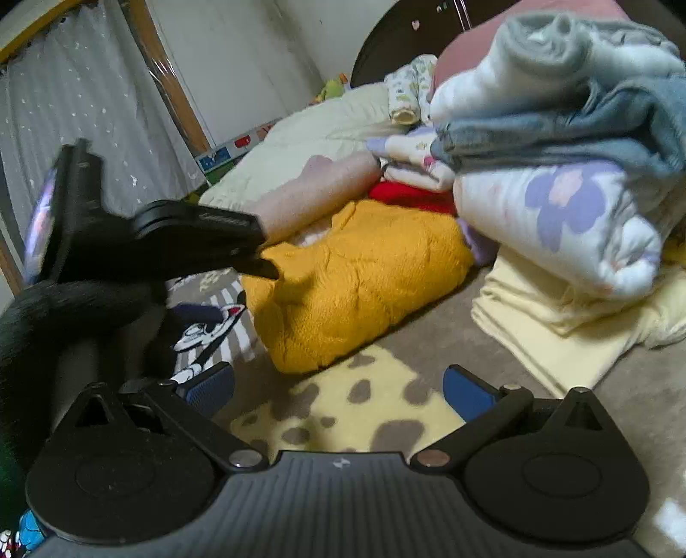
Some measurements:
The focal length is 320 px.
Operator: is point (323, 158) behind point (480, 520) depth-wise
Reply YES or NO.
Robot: YES.
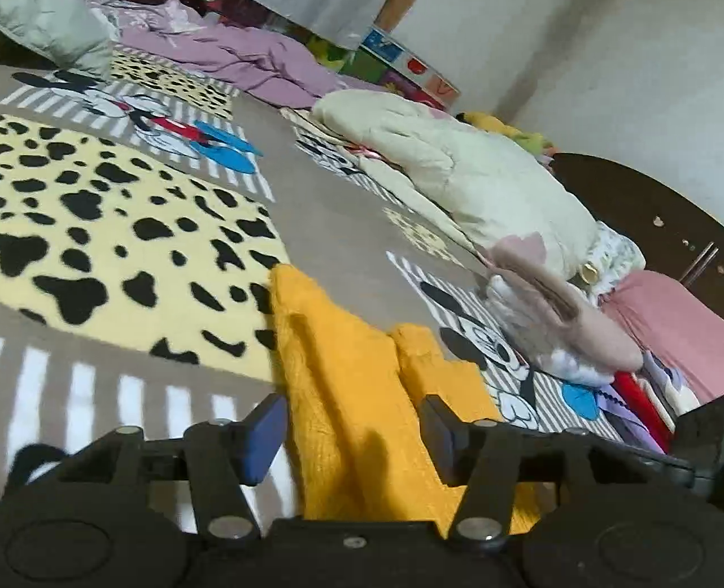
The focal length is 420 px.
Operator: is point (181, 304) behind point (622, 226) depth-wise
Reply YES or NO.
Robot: NO.
